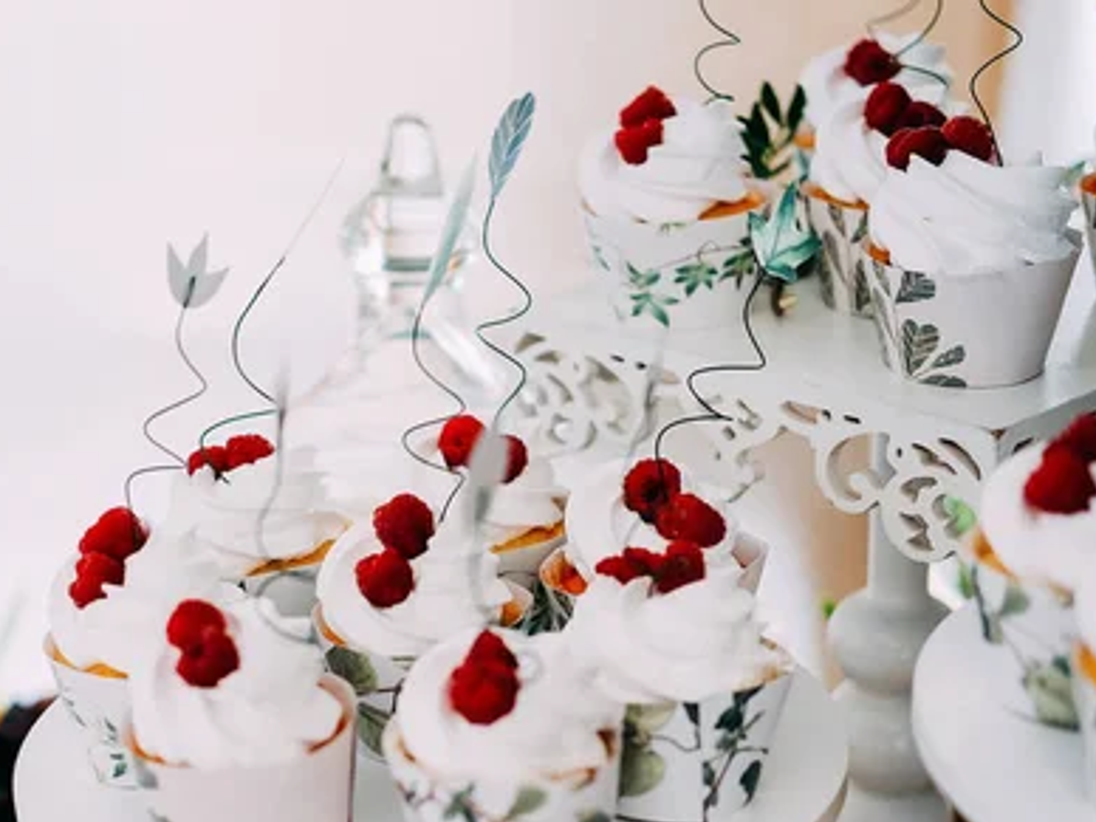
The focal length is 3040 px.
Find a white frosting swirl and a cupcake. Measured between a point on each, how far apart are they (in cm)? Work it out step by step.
White frosting swirl: pixel (515, 735), depth ≈ 92.1 cm
Cupcake: pixel (1052, 552), depth ≈ 88.2 cm
Offset across the image ≈ 16.3 cm
Depth offset = 92.1 − 88.2 = 3.9 cm
Straight-line distance = √(offset across the image² + depth offset²) = √(16.3² + 3.9²) = 16.8 cm
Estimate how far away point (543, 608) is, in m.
1.065
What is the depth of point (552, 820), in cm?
91.6
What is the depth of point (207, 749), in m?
0.927
